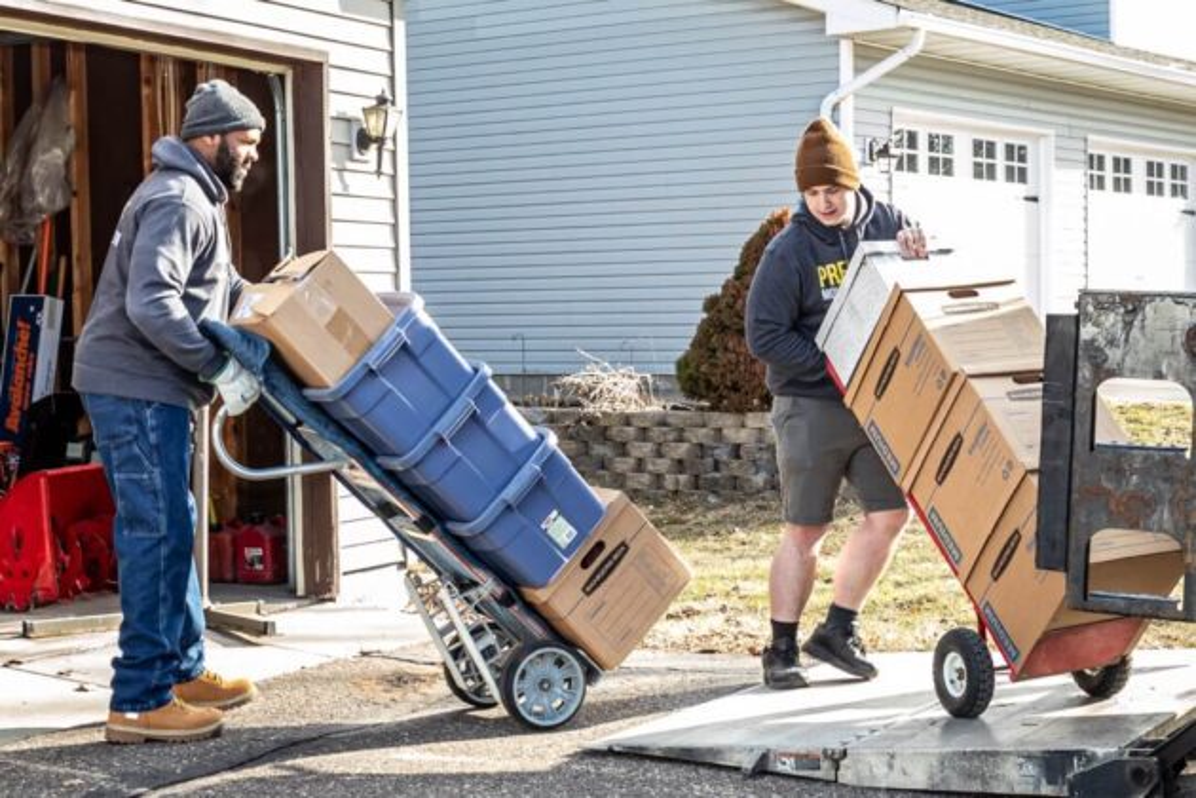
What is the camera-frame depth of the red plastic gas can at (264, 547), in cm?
888.3
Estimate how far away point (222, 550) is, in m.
8.984
